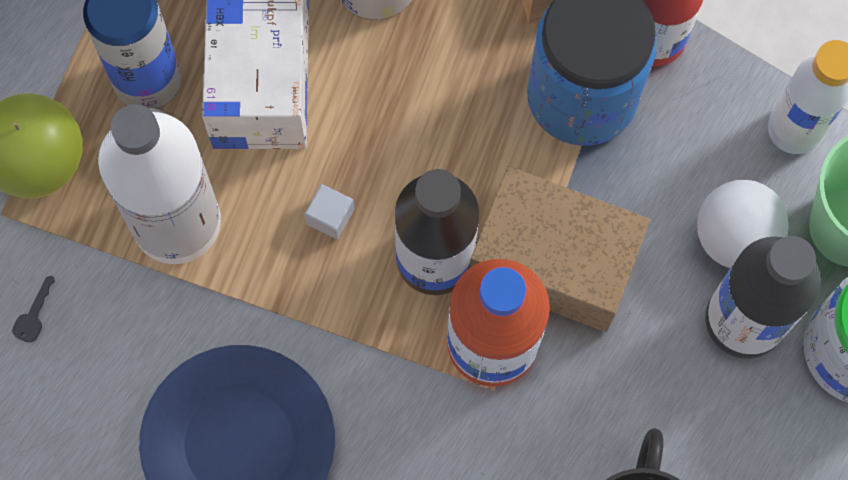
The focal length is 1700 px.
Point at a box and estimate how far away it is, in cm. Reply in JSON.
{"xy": [564, 244], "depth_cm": 122.4}
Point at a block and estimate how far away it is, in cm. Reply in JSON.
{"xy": [329, 211], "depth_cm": 126.2}
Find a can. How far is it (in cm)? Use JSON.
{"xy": [134, 50], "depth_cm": 120.0}
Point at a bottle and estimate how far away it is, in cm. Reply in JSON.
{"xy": [763, 296], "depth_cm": 114.0}
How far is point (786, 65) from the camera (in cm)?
223.1
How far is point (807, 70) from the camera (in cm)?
120.8
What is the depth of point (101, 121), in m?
1.310
